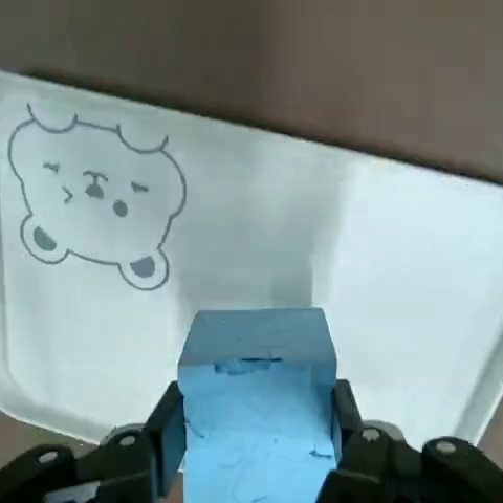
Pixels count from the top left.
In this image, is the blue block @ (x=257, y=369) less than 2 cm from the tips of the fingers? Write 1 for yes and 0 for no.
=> 0
